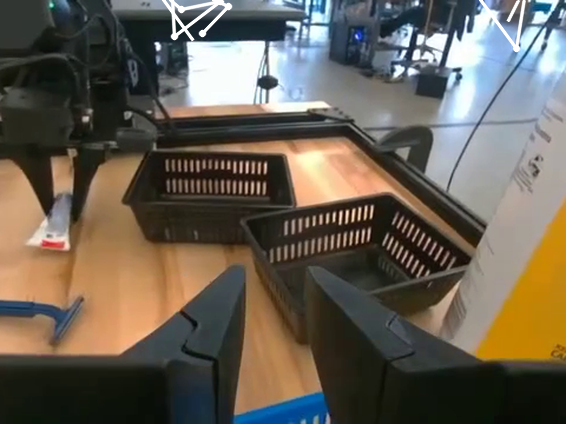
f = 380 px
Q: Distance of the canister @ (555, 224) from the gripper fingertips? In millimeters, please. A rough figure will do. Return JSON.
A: {"result_mm": 150}
